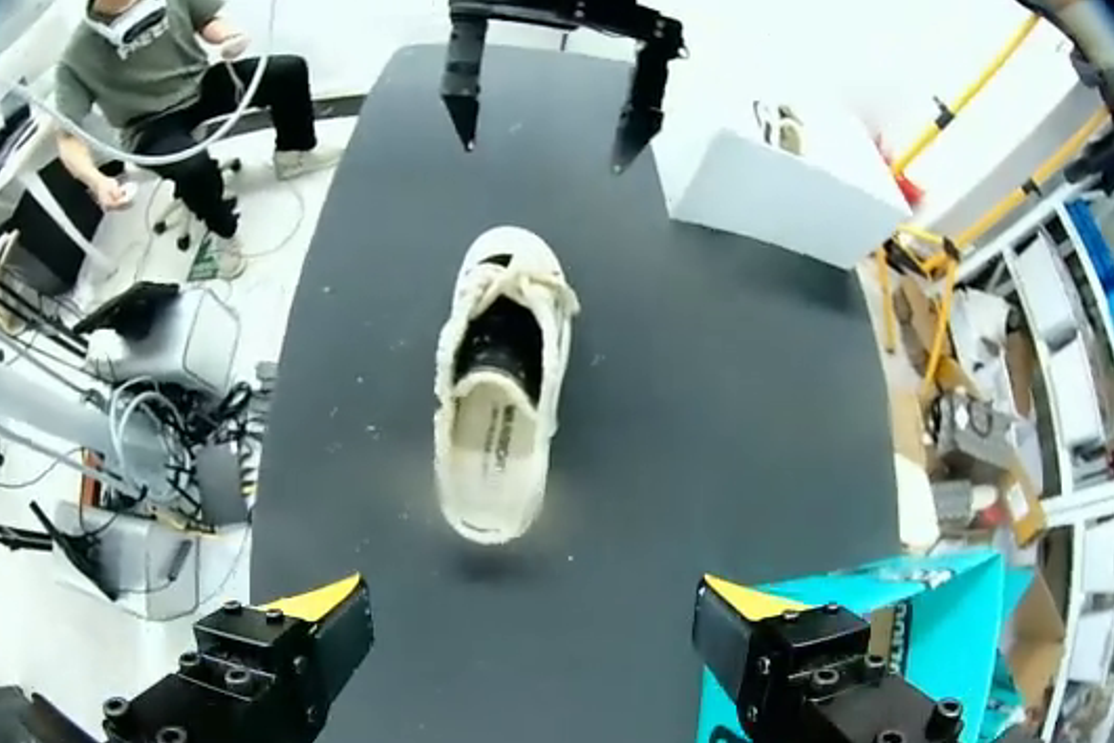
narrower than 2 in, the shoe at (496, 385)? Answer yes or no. no
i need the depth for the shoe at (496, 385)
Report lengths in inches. Somewhere near 11.5 in.
